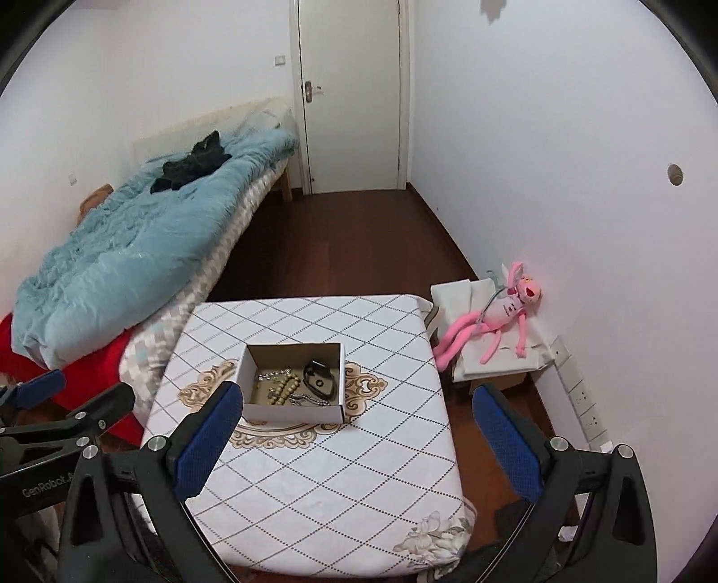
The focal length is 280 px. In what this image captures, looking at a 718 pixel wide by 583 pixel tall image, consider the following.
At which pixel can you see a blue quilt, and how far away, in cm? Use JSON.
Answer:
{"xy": [126, 251], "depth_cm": 56.2}

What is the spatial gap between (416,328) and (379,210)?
1667 mm

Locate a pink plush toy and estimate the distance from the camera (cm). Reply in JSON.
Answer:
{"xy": [498, 314], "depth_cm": 86.0}

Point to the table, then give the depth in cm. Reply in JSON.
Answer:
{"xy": [323, 485], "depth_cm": 35.2}

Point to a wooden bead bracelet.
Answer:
(284, 386)

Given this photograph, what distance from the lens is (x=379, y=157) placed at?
2158 mm

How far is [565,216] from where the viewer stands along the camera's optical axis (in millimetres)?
610

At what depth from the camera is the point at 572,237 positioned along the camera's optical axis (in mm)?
599

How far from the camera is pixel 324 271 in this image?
1487 mm

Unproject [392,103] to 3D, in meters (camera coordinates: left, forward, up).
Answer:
(-0.291, 1.817, 1.648)

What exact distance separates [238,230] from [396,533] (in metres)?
1.109

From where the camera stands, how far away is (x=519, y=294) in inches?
31.70

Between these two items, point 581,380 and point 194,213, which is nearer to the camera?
point 581,380

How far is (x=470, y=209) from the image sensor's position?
1.250 m

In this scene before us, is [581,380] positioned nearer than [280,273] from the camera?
Yes

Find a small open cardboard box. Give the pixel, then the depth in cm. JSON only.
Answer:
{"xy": [294, 411], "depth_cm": 39.4}

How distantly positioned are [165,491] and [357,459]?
39.2cm

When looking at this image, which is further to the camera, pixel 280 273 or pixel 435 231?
pixel 435 231

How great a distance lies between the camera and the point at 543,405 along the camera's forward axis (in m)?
0.762

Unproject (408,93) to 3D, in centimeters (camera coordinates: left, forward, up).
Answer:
(-42.0, 175.1, 173.8)

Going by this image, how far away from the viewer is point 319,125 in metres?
1.916

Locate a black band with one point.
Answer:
(320, 376)

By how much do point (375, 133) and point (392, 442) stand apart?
230.5 centimetres
